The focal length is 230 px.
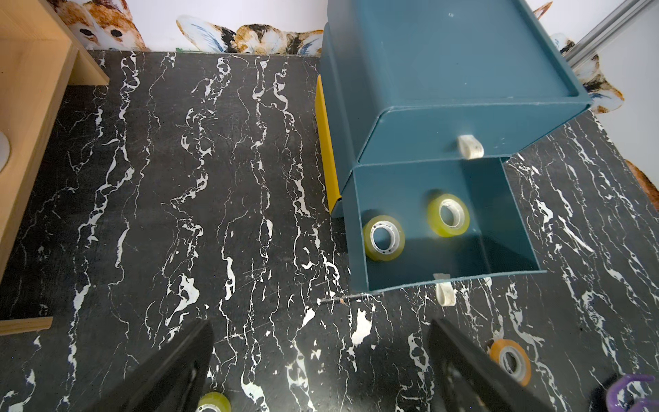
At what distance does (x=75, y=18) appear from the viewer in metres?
0.398

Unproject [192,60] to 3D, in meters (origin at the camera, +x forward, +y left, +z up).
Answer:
(0.437, 0.247, 0.249)

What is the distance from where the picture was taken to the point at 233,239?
0.332 m

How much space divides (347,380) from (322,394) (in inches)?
1.33

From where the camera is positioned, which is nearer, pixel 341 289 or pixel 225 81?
pixel 341 289

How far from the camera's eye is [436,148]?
21.7 centimetres

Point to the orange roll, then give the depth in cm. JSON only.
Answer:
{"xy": [510, 360], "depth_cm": 32.2}

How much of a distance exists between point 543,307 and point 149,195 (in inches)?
24.36

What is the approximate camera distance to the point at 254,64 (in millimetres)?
454

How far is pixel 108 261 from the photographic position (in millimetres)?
302

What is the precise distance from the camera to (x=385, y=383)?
0.295 meters

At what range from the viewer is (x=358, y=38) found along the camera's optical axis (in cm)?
19.8

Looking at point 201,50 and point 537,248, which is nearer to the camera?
point 537,248

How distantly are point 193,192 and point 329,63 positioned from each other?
10.21 inches

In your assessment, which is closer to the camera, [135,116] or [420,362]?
[420,362]

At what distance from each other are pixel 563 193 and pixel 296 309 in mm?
534

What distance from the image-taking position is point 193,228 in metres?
0.330

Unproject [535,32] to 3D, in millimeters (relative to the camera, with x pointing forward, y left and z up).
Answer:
(213, -198, 147)
